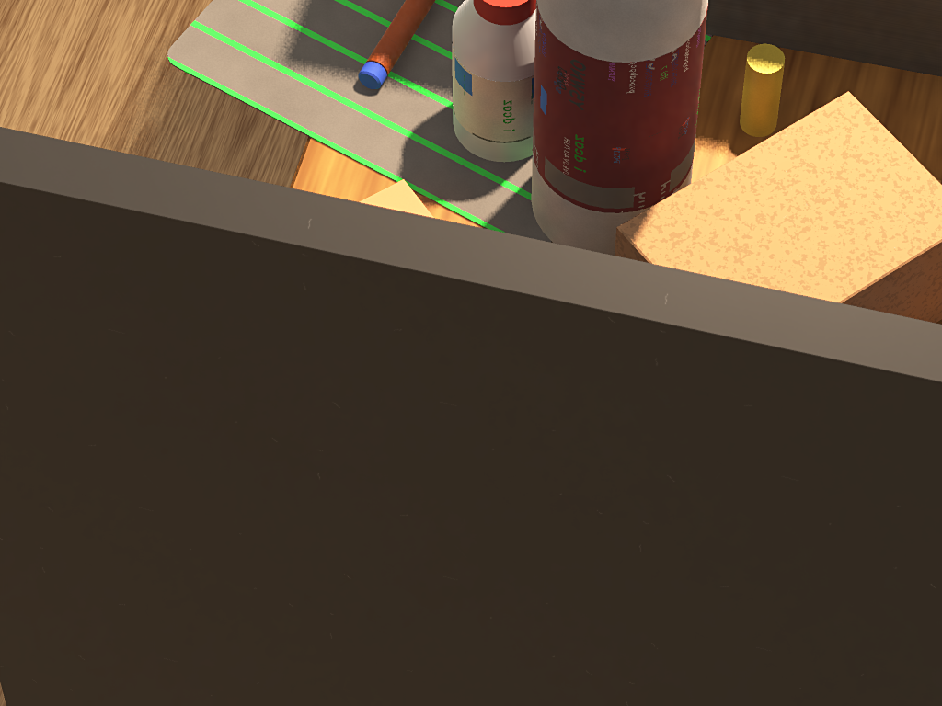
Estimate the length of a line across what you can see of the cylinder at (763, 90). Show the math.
Real span ~ 1.8 cm
Endpoints: (743, 88), (780, 92)
Apparent span = sqrt((780 - 743)**2 + (92 - 88)**2) = 37 px
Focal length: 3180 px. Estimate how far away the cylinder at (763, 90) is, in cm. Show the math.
Depth = focal length * real span / apparent span = 3180 * 1.8 / 37 = 154.7 cm
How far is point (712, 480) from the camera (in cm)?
99.6
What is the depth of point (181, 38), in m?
1.58
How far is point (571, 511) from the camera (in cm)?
103.4
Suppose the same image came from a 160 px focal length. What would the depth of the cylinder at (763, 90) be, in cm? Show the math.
Depth = focal length * real span / apparent span = 160 * 1.8 / 37 = 7.8 cm
